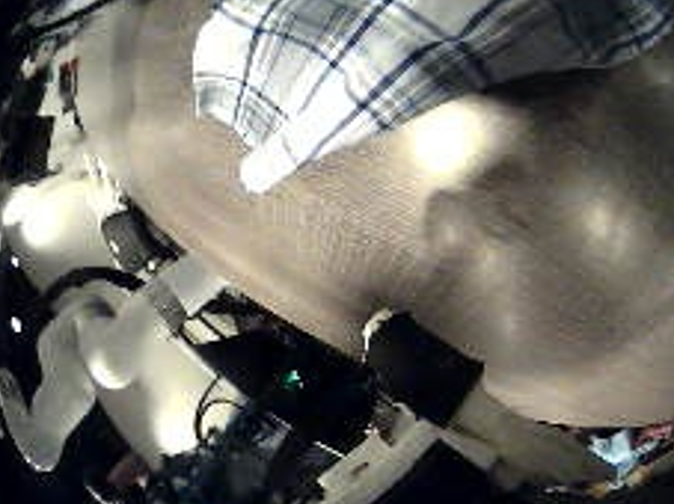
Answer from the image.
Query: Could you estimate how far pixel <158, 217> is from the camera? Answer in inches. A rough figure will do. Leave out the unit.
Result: 11
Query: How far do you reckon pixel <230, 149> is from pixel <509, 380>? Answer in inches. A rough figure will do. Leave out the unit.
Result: 10
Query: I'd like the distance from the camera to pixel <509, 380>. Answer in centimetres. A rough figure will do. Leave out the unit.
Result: 12
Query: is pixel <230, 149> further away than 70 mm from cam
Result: Yes
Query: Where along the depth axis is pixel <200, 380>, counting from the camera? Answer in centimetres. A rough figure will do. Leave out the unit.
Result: 341
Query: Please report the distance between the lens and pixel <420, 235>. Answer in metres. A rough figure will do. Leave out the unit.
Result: 0.10
